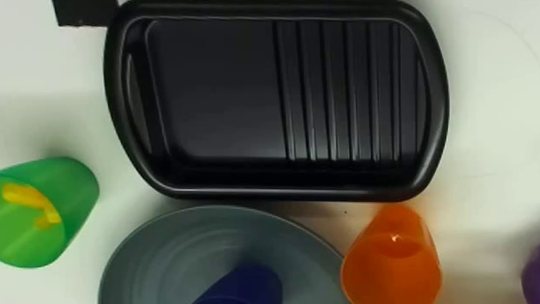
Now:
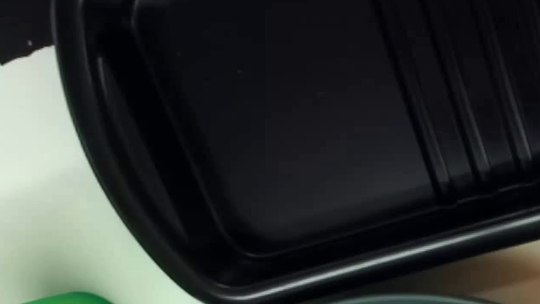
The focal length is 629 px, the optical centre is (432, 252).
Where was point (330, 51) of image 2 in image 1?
[249, 81]
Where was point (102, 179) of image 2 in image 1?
[113, 112]
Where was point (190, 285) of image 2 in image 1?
[145, 175]
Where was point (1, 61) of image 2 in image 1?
[59, 24]
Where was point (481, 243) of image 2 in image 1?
[301, 195]
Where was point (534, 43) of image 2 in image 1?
[348, 109]
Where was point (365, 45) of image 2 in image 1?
[267, 84]
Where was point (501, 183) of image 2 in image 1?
[320, 167]
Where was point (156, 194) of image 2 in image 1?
[140, 126]
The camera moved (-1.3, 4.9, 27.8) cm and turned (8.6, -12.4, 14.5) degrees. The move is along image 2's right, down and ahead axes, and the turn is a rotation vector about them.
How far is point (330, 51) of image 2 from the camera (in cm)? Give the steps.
Match in image 1: (249, 81)
Lens distortion: small
Corrected for the turn = (249, 81) rotated by (-8.6, 12.4, -14.5) degrees = (369, 214)
Shift in y = 214 − 51 = 163 px
Pixels from centre = 214 − 252 = -38 px
Depth = (focal length × move down − pixels from centre × move ahead) ÷ shift = (629 × 4.9 − (-38) × 27.8) ÷ 163 = (3082.1 − (-1056.4)) ÷ 163 = 4138.5 ÷ 163 = 25.4 cm
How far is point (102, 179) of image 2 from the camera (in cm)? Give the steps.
Match in image 1: (113, 112)
Lens distortion: small
Corrected for the turn = (113, 112) rotated by (-8.6, 12.4, -14.5) degrees = (261, 275)
Shift in x = 261 − 102 = 159 px
Pixels from centre = 261 − 432 = -171 px
Depth = (focal length × move right − pixels from centre × move ahead) ÷ shift = (629 × (-1.3) − (-171) × 27.8) ÷ 159 = (-817.7 − (-4753.8)) ÷ 159 = 3936.1 ÷ 159 = 24.8 cm
